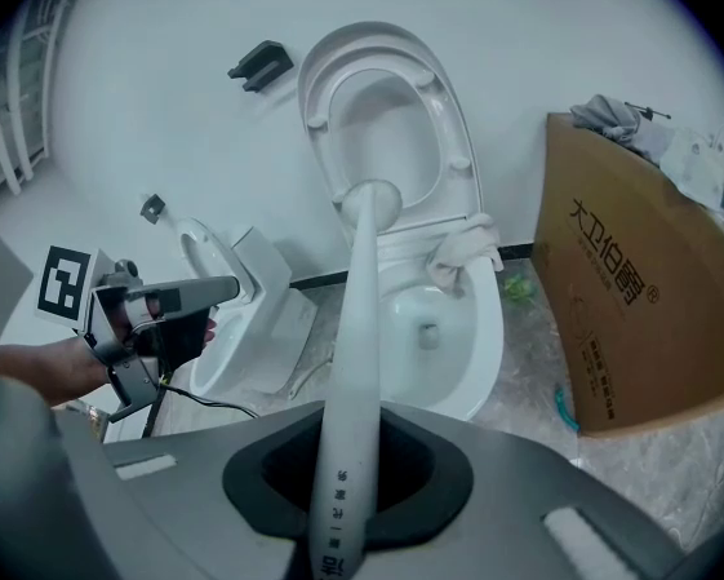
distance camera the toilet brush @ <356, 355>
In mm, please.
97 mm

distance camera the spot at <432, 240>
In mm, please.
499 mm

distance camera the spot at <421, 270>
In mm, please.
537 mm

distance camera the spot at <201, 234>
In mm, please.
608 mm

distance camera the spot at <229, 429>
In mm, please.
57 mm

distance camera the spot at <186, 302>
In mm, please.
134 mm

